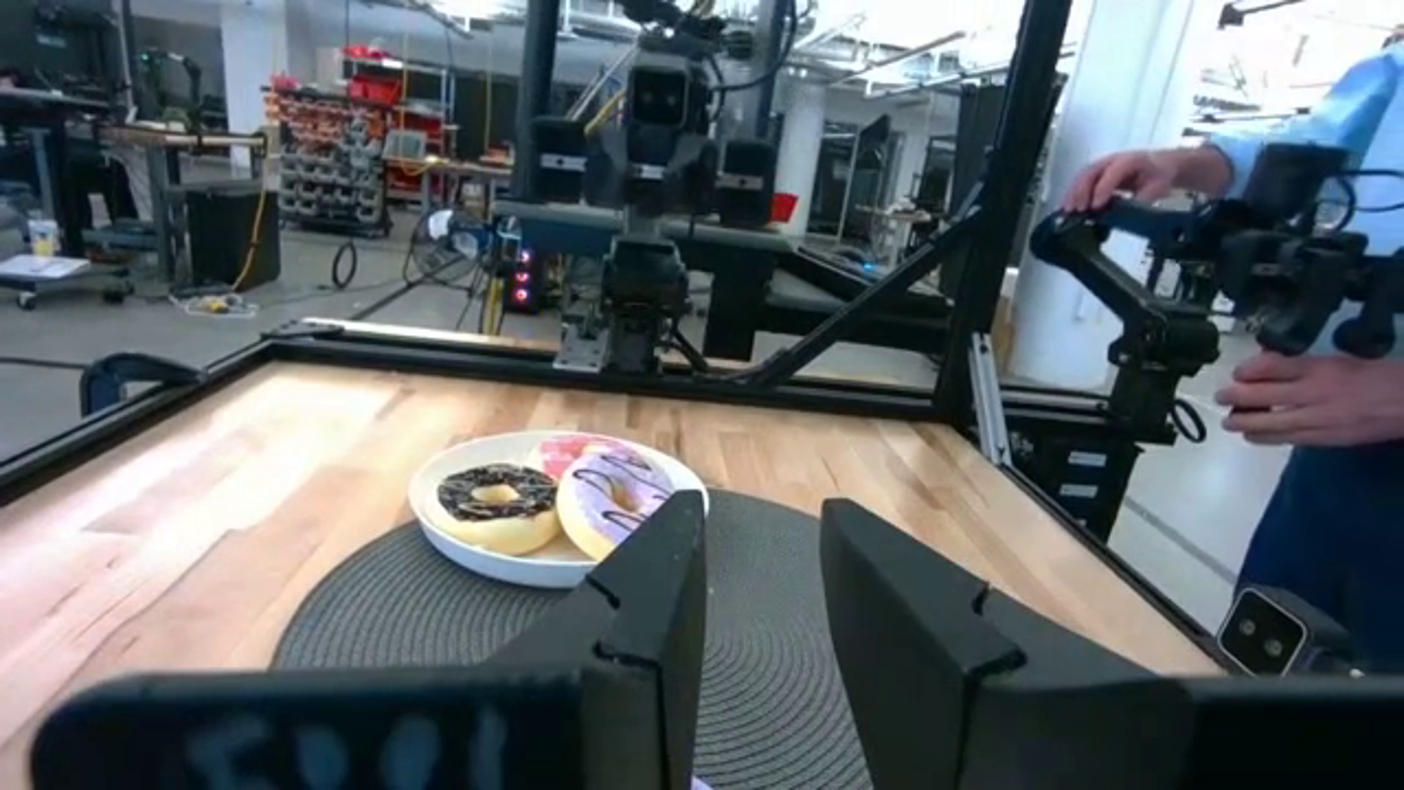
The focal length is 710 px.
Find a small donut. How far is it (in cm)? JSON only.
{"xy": [499, 494], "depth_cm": 45.6}
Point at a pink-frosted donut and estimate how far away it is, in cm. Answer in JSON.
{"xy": [562, 448], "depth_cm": 52.5}
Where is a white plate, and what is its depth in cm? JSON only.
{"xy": [558, 562], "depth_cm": 40.2}
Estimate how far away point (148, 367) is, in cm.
60.8
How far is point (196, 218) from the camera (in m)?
3.886
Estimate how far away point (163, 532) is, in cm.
42.7
